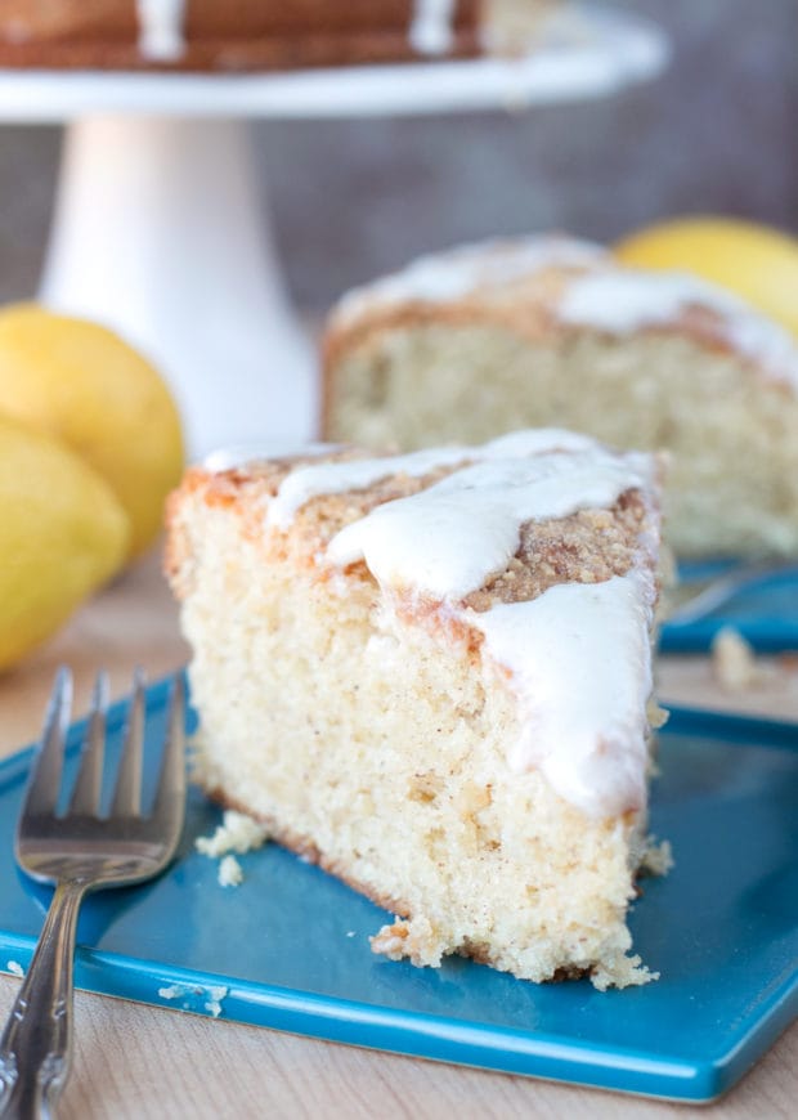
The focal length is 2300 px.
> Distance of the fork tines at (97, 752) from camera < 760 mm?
yes
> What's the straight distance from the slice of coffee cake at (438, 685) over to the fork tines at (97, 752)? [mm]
71 mm
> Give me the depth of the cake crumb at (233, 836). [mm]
360 mm
